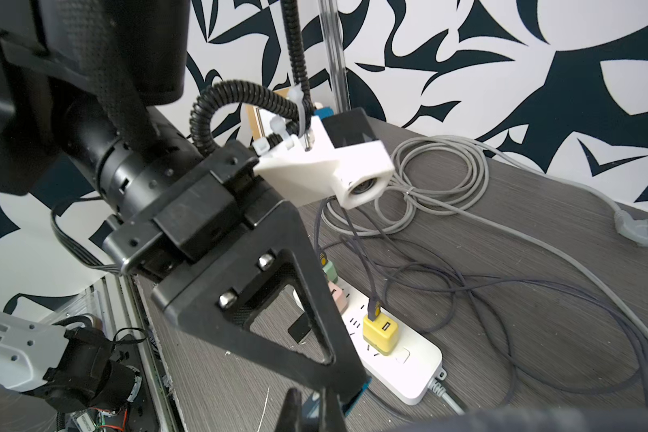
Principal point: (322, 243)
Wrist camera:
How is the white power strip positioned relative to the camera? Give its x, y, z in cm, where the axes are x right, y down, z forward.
11.0, 14.0, 32.7
